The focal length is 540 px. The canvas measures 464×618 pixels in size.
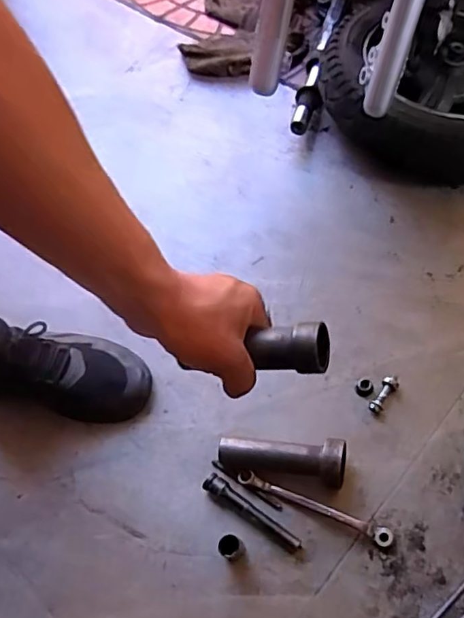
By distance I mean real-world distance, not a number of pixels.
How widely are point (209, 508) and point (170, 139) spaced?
60.6 cm

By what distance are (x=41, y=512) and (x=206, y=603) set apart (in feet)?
0.740

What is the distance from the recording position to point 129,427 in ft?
2.246

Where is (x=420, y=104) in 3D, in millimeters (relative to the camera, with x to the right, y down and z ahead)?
(269, -288, 774)

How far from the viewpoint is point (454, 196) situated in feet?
2.574

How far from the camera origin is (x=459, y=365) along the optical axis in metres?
0.651

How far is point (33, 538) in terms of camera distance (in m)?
0.640

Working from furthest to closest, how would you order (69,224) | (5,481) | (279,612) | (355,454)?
1. (5,481)
2. (355,454)
3. (279,612)
4. (69,224)

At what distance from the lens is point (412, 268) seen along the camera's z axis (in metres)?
0.733

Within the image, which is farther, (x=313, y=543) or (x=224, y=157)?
(x=224, y=157)

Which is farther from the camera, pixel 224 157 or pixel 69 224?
pixel 224 157

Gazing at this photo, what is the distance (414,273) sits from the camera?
72.7cm

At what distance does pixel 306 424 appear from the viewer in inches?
25.38

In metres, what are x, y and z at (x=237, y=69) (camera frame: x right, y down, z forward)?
(0.014, -0.406, 0.972)

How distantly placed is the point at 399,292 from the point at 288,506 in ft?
1.047

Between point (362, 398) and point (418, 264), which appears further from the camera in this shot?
point (418, 264)

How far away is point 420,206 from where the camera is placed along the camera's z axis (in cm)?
78.6

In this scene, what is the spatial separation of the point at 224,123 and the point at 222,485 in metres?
0.607

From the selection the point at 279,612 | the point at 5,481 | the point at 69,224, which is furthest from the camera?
the point at 5,481

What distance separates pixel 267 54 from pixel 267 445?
1.472ft

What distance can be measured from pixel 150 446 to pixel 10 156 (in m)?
0.440

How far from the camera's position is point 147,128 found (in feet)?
3.162

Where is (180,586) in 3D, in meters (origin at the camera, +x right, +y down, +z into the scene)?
(-0.055, 0.306, 0.583)
